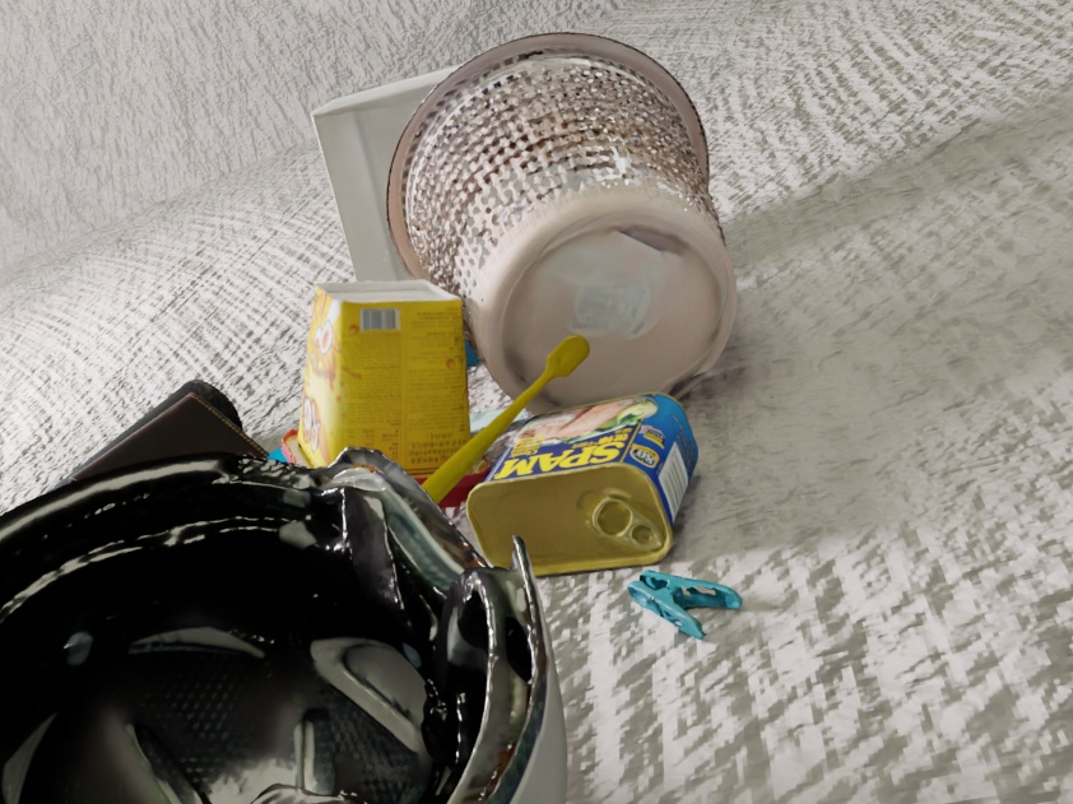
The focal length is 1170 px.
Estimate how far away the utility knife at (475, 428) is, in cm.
81.5
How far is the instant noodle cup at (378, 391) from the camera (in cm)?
70.9
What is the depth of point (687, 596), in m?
0.513
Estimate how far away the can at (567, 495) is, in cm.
60.4
